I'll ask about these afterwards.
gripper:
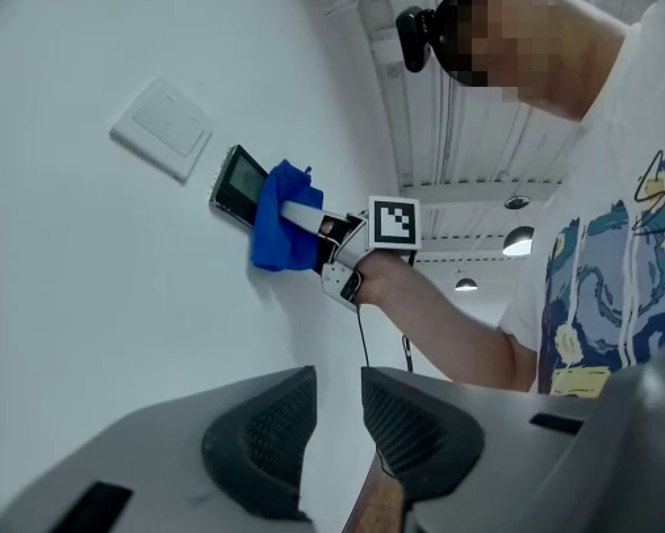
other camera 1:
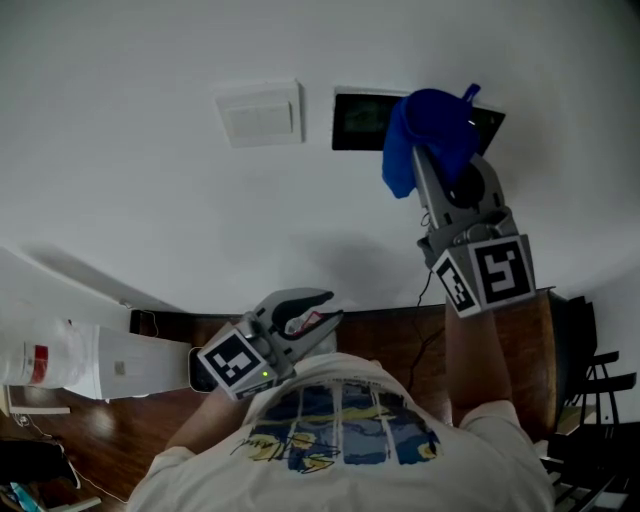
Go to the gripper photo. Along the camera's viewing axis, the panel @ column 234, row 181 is 21.3 centimeters out.
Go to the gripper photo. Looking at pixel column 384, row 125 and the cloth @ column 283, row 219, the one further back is pixel column 384, row 125.
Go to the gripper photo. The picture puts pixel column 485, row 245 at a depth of 219.4 centimeters.
